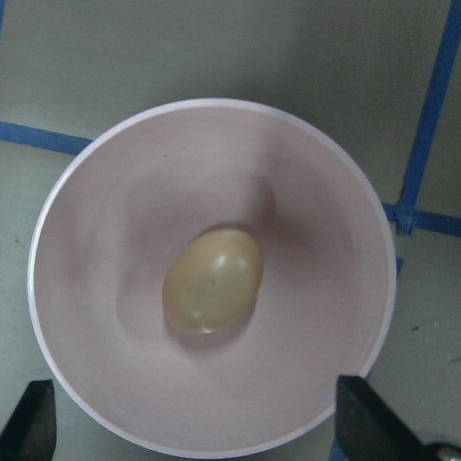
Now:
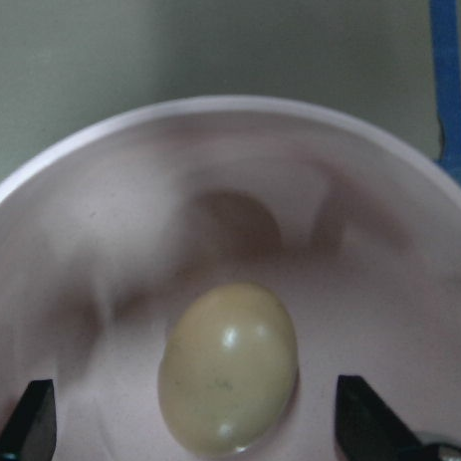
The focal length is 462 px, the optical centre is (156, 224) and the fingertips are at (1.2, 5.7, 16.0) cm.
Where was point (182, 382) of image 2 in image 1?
[182, 279]
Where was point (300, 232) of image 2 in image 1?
[288, 216]
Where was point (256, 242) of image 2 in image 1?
[257, 213]
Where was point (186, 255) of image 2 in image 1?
[211, 206]
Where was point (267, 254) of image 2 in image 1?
[262, 223]
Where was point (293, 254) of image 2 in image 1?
[279, 229]
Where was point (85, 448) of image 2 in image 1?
[104, 304]
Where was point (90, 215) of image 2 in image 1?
[164, 155]
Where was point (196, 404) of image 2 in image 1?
[185, 294]
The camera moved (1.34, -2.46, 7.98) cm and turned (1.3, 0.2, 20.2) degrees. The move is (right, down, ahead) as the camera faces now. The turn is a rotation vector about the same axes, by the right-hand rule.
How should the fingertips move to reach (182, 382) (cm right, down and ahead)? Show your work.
Match in image 1: (182, 279)
Lens distortion: small
Without the rotation = (182, 279) rotated by (-1.3, -0.2, -20.2) degrees = (200, 277)
Disparity in y = 277 - 382 = -105 px
Pixels from centre = 277 - 224 = 53 px
Depth = (focal length × move down - pixels from centre × move ahead) / disparity = (462 × (-2.46) - 53 × 7.98) / (-105) = (-1136.52 - 422.94) / (-105) = -1559.46 / (-105) = 14.9 cm
Right of the camera = (x - centre x) × depth / focal length = (182 - 156) × 14.9 / 462 = 0.8 cm
Down from the camera = (y - centre y) × depth / focal length = (382 - 224) × 14.9 / 462 = 5.1 cm
Offset = (right, down, depth) - fingertips = (0.8, 5.1, 14.9) - (1.2, 5.7, 16.0) = (-0.4, -0.6, -1.1) cm
Would the fingertips close on that exact spot? yes
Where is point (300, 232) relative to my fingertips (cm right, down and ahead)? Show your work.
Match in image 1: (288, 216)
Lens distortion: small
Without the rotation = (288, 216) rotated by (-1.3, -0.2, -20.2) degrees = (277, 182)
Disparity in y = 182 - 232 = -50 px
Pixels from centre = 182 - 224 = -42 px
Depth = (focal length × move down - pixels from centre × move ahead) / disparity = (462 × (-2.46) - (-42) × 7.98) / (-50) = (-1136.52 - (-335.16)) / (-50) = -801.36 / (-50) = 16.0 cm
Right of the camera = (x - centre x) × depth / focal length = (300 - 156) × 16.0 / 462 = 5.0 cm
Down from the camera = (y - centre y) × depth / focal length = (232 - 224) × 16.0 / 462 = 0.3 cm
Offset = (right, down, depth) - fingertips = (5.0, 0.3, 16.0) - (1.2, 5.7, 16.0) = (3.8, -5.4, 0.0) cm
Would the fingertips close on that exact spot? no
